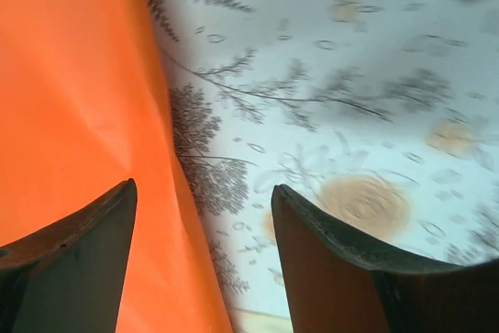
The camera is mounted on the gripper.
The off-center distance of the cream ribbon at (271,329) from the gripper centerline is 47 mm to the right.
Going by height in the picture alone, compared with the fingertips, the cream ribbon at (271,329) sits lower.
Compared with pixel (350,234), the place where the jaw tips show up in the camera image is higher.
